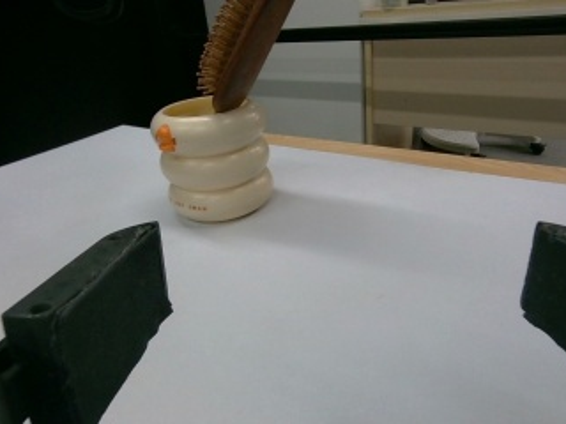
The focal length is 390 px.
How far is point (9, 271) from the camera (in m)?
0.317
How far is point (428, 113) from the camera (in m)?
1.443
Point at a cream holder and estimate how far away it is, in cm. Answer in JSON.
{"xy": [211, 143], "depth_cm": 31.7}
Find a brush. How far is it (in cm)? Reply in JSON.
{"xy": [250, 20], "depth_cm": 27.5}
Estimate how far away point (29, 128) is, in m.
1.285
